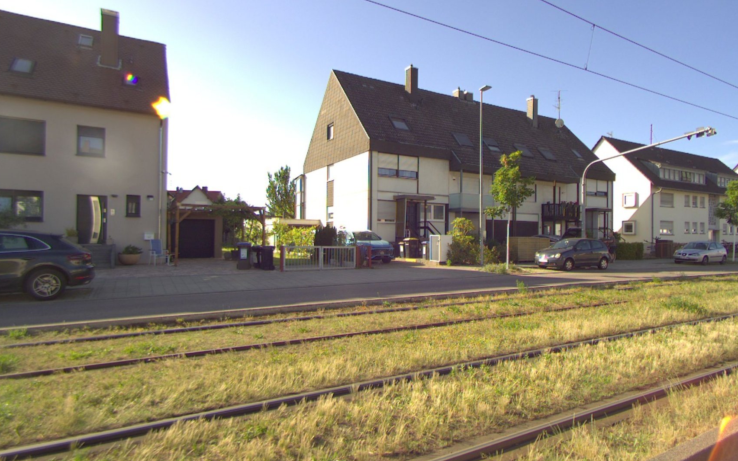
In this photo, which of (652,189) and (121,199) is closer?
(121,199)

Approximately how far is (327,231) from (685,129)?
1657 cm

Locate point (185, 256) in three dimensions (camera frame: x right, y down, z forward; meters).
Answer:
(-9.12, 1.25, 21.59)

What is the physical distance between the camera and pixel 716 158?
54.0m

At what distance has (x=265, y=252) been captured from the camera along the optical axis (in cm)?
1713

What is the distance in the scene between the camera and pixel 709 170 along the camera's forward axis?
46038 mm

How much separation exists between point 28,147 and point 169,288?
1135 cm

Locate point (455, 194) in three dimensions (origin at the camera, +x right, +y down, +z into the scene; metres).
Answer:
(5.59, -2.23, 27.22)

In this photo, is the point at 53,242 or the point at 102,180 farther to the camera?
the point at 102,180

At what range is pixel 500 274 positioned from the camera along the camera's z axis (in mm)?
15546

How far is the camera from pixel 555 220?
33.3 m

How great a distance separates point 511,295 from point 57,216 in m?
18.2

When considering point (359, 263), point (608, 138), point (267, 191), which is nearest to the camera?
point (359, 263)

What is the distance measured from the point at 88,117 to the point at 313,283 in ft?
43.1

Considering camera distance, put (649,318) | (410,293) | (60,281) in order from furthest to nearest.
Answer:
(60,281) → (410,293) → (649,318)

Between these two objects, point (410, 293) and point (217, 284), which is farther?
point (217, 284)

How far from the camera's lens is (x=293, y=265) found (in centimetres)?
1689

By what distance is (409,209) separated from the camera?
2686 cm

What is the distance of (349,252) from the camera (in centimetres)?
1957

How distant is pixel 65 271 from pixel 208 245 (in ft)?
43.7

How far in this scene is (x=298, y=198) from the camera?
3449cm

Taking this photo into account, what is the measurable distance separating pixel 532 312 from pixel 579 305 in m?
1.49

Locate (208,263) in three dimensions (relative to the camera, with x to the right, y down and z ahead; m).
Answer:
(-6.76, 1.33, 18.33)
